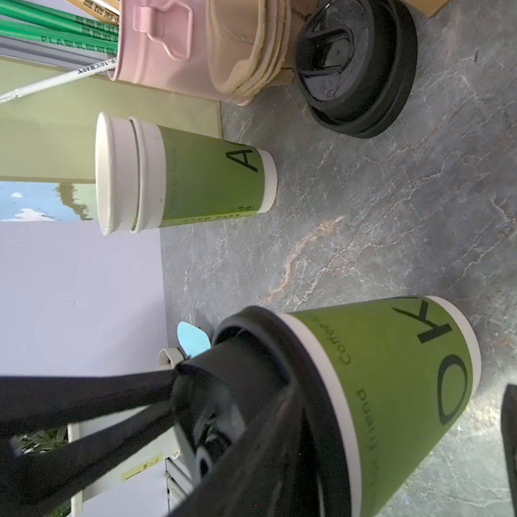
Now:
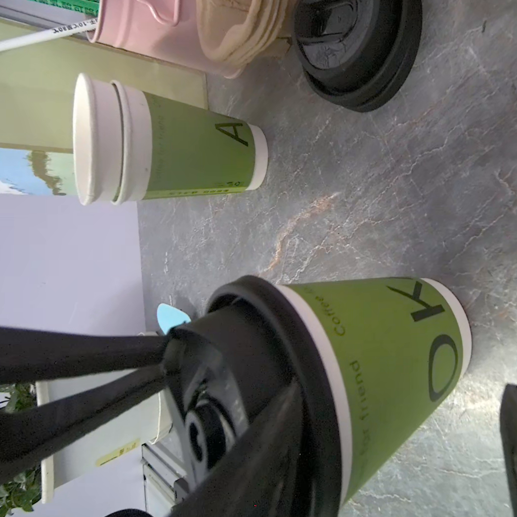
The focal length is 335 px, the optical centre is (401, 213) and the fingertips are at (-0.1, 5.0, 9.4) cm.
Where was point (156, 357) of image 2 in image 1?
[166, 392]
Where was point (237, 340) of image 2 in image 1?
[242, 371]
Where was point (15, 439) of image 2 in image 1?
[37, 481]
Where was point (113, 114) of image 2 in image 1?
[130, 149]
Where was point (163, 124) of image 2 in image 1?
[177, 156]
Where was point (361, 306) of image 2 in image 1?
[366, 332]
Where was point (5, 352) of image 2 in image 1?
[16, 403]
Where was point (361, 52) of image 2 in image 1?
[359, 84]
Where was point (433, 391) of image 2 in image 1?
[442, 413]
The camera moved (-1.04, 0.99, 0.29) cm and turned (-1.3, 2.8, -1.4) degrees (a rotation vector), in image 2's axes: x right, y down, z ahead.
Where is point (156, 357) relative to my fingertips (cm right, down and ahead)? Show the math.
Match in image 1: (166, 392)
Lens distortion: small, but non-square pixels can throw off triangulation
Depth: about 12.7 cm
Right of the camera: about -9.3 cm
Down from the camera: about 5.1 cm
From the fingertips = (right, down, depth) - fingertips = (-9.3, 5.1, 12.7) - (-0.1, 5.0, 9.4) = (-9.2, 0.1, 3.3) cm
Between the fingers? no
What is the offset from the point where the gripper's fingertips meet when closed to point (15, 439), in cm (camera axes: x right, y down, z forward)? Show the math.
Match in image 1: (37, 481)
Lens distortion: small, but non-square pixels can throw off triangulation
Depth: about 11.8 cm
Right of the camera: about -13.6 cm
Down from the camera: about 7.4 cm
From the fingertips = (right, down, depth) - fingertips = (-13.6, 7.4, 11.8) - (-0.1, 5.0, 9.4) = (-13.5, 2.4, 2.4) cm
Between the fingers? no
